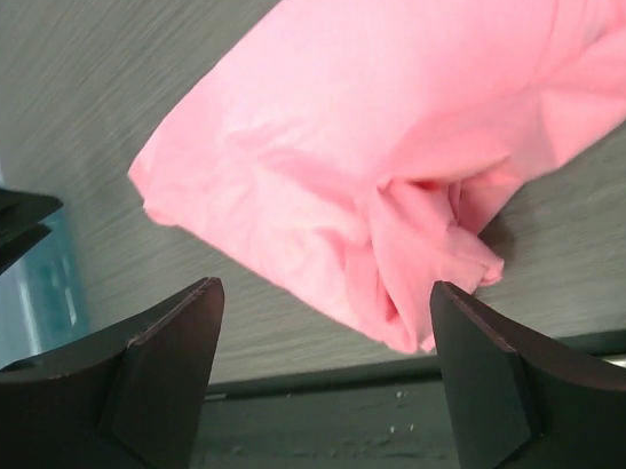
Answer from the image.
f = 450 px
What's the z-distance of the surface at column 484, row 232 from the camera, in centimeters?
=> Roughly 30.2 centimeters.
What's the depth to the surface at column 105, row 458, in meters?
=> I'd estimate 0.079 meters.
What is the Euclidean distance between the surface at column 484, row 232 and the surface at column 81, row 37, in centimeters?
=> Around 56.7 centimeters, point to point.
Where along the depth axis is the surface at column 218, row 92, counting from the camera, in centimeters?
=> Approximately 44.5 centimeters.
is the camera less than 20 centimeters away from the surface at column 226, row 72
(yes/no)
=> no
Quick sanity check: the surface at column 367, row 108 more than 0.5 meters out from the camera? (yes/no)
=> no
